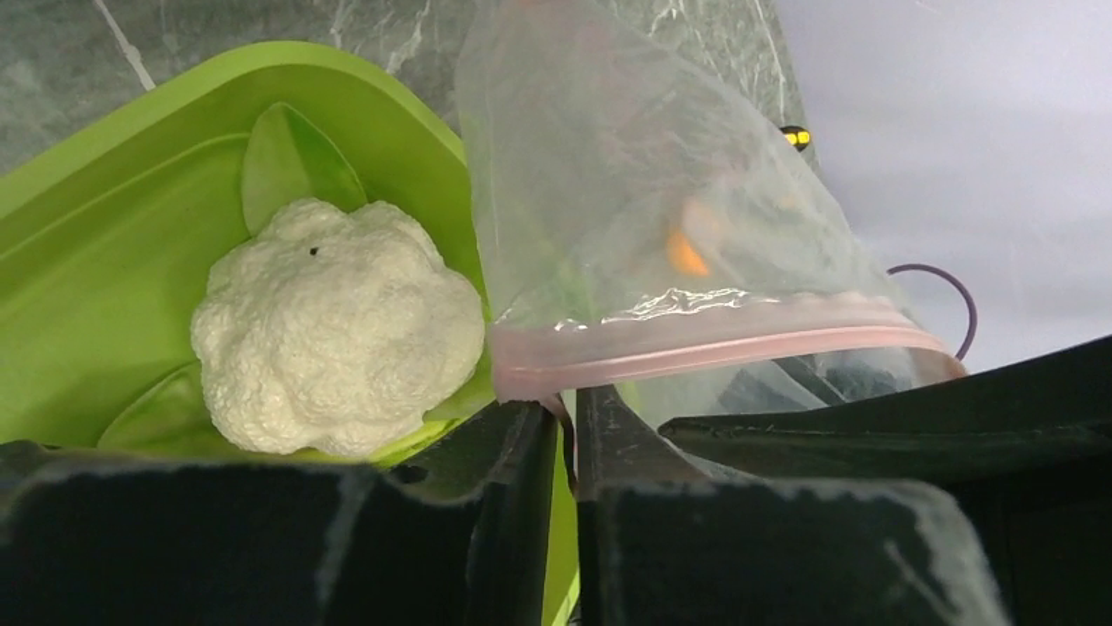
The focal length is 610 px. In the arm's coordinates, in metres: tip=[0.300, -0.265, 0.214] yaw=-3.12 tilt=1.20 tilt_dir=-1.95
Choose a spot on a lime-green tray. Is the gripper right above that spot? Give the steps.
Lime-green tray: at (121, 215)
Where the gripper would land: (568, 364)
Offset right in the image ≈ -0.072 m
Offset up in the image ≈ 0.060 m
Image right, in the arm's axes = (cos(yaw), sin(yaw)) = (cos(-3.12), sin(-3.12)) = (-1.000, -0.022)
Image up, in the arm's axes = (-sin(yaw), cos(yaw)) = (0.022, -1.000)
Move = offset right × image right + offset up × image up = -0.072 × (-1.000, -0.022) + 0.060 × (0.022, -1.000) = (0.073, -0.058) m
New position = tip + move = (0.300, -0.265) + (0.073, -0.058) = (0.373, -0.323) m
Length of the move = √(0.073² + (-0.058)²) = 0.093 m
Lined up (within 0.02 m)? 0.093 ≥ 0.02, so no
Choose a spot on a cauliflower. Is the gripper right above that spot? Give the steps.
Cauliflower: at (335, 327)
Where the gripper would land: (568, 364)
Offset right in the image ≈ -0.012 m
Offset up in the image ≈ 0.014 m
Image right, in the arm's axes = (cos(yaw), sin(yaw)) = (cos(-3.12), sin(-3.12)) = (-1.000, -0.022)
Image up, in the arm's axes = (-sin(yaw), cos(yaw)) = (0.022, -1.000)
Move = offset right × image right + offset up × image up = -0.012 × (-1.000, -0.022) + 0.014 × (0.022, -1.000) = (0.012, -0.014) m
New position = tip + move = (0.300, -0.265) + (0.012, -0.014) = (0.312, -0.279) m
Length of the move = √(0.012² + (-0.014)²) = 0.018 m
Lined up (within 0.02 m)? 0.018 < 0.02, so yes
